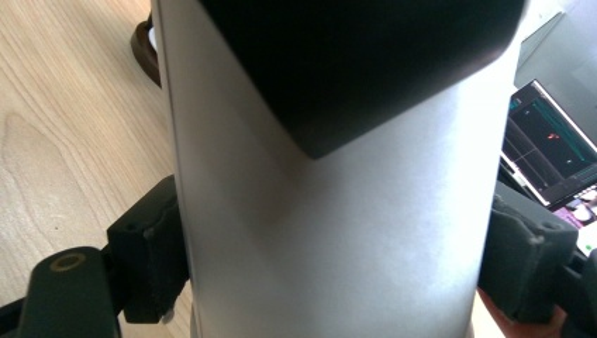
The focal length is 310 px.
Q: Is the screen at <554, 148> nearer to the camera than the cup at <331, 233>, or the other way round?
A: the cup
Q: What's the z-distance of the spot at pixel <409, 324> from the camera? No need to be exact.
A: ~6 cm
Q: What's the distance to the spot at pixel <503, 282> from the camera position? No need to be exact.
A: ~7 cm
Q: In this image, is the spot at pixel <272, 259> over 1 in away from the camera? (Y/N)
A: Y
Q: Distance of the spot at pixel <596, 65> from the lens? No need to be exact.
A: ~231 cm
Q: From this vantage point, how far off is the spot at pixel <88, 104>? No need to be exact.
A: ~18 cm
